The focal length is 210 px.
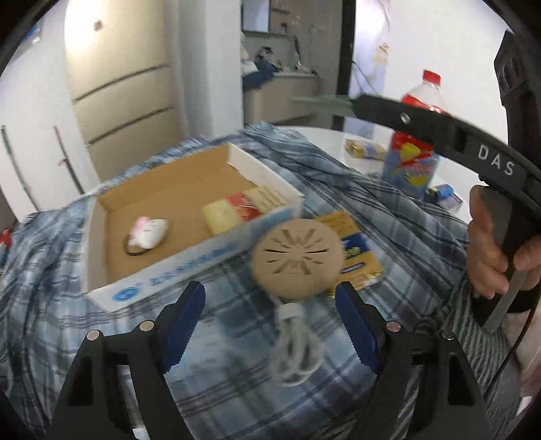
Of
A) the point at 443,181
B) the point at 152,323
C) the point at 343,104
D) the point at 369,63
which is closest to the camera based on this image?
the point at 152,323

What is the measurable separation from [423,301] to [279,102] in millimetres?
1621

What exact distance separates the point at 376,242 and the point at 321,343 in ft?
0.449

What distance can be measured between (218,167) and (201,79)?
1155 mm

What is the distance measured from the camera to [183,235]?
0.751 feet

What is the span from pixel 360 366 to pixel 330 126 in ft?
7.145

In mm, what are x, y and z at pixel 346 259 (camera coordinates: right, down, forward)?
(72, 29, 186)

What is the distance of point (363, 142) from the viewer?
0.392 meters

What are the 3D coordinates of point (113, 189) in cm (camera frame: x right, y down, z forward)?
(-23.5, -5.9, 24.1)

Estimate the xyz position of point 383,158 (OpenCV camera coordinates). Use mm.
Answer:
(244, -150, 385)

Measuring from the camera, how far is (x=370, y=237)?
22.8 centimetres

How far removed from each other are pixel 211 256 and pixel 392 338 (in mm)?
163

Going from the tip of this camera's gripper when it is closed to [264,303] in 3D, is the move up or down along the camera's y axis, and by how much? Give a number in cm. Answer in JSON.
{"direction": "down", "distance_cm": 3.1}

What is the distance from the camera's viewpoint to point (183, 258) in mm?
166

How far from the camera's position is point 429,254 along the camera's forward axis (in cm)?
18.9

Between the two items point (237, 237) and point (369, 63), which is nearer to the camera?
point (237, 237)

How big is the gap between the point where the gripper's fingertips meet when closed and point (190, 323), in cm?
6.0

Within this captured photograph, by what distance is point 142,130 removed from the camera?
837 millimetres

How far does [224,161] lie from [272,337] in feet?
0.920

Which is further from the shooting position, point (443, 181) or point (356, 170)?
point (443, 181)

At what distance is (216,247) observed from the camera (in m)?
0.183

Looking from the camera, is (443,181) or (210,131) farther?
(210,131)

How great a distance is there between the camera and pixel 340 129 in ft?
6.028

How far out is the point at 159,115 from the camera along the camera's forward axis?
0.857 meters

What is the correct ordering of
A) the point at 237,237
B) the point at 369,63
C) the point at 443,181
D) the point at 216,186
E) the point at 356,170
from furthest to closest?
the point at 369,63 → the point at 443,181 → the point at 356,170 → the point at 216,186 → the point at 237,237

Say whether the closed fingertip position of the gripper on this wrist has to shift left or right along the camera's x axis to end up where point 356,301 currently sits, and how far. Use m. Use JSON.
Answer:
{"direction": "right", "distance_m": 0.042}

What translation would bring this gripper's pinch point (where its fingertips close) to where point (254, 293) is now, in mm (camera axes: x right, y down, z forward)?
(-14, 25, 52)
